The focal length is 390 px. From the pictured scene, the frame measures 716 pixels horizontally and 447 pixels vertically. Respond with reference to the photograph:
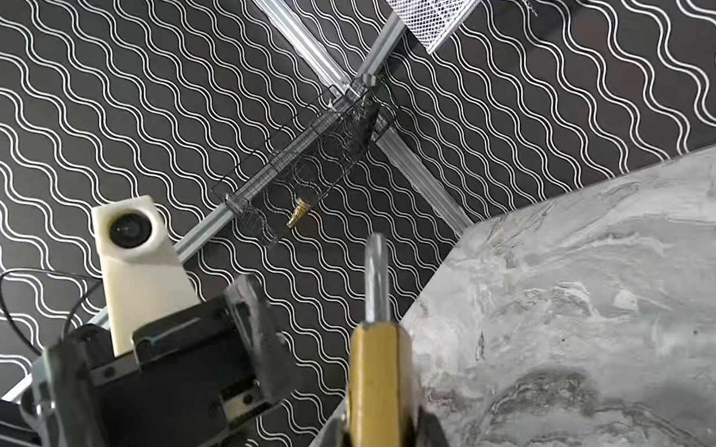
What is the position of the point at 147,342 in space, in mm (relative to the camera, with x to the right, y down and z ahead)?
(-110, 59, 213)

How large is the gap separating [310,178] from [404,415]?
2.558 ft

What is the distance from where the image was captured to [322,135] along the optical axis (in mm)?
859

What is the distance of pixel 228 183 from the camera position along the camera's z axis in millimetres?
778

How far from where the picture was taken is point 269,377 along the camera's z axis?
0.628 ft

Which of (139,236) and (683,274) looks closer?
(139,236)

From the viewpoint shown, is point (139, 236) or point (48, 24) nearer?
point (139, 236)

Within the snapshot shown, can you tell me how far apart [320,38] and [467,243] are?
0.54 metres

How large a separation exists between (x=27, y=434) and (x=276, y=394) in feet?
0.82

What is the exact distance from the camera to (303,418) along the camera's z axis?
0.75 metres

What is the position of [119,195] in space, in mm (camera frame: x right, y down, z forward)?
(-419, -48, 711)

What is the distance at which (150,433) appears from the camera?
0.641ft

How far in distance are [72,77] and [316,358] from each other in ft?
2.15

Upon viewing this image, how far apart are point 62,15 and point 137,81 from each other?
15.8cm

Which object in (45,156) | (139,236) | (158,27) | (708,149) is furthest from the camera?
(158,27)

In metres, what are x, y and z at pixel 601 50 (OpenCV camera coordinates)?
(0.323, -0.214, 0.486)

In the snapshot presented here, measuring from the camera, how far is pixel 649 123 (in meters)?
0.50

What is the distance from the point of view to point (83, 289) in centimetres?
66.8

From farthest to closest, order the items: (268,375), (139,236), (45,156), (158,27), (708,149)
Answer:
(158,27) → (45,156) → (708,149) → (139,236) → (268,375)

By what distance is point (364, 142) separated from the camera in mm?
809

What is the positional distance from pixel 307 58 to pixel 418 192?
387 millimetres

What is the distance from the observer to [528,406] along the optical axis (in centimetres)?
36.5

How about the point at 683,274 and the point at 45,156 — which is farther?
the point at 45,156
